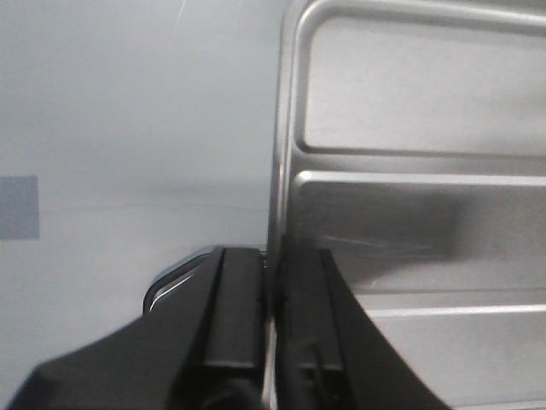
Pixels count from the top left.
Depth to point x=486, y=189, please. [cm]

15 centimetres

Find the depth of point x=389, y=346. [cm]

7 centimetres

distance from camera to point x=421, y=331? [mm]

149 millimetres

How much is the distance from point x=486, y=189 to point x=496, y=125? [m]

0.02 metres

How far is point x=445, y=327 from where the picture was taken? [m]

0.15 metres

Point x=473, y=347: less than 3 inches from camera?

no

